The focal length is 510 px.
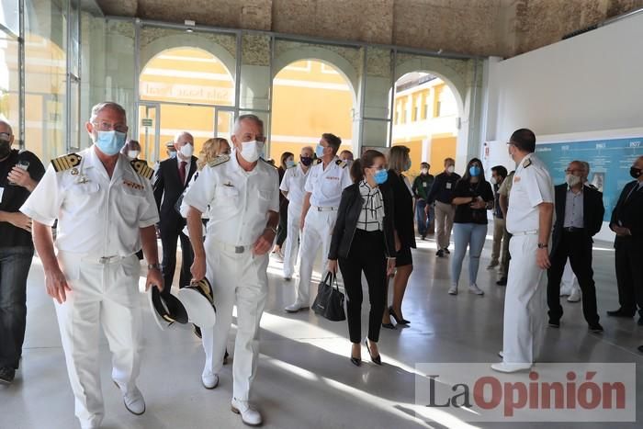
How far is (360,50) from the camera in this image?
13625 mm

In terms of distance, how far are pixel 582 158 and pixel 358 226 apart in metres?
8.79

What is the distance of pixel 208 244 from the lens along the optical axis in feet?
9.91

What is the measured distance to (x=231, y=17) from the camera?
12758 mm

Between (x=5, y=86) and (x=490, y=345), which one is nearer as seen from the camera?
(x=490, y=345)

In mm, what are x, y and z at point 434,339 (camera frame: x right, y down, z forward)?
(998, 1099, 4488)

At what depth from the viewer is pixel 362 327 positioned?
4711 millimetres

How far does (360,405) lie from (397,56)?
12172 millimetres

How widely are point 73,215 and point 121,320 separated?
589mm

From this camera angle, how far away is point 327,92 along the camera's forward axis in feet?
84.9

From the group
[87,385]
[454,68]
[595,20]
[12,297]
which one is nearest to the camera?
[87,385]

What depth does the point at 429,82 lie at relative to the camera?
26.7m

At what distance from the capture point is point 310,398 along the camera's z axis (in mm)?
3248

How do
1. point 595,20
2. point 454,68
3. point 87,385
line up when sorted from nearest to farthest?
point 87,385, point 595,20, point 454,68

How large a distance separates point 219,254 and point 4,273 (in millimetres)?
1480

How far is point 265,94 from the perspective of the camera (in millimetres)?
12969

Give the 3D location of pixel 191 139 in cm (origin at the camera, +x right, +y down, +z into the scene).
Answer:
(-123, -71, 483)

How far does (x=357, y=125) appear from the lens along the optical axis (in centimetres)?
1382

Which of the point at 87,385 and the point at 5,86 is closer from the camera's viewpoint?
the point at 87,385

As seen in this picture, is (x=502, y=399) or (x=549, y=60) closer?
(x=502, y=399)

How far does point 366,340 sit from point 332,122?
22690 millimetres

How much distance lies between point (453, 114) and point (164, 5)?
16.0 metres

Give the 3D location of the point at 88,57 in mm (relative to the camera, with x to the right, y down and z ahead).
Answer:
(-5266, -3552, 11539)
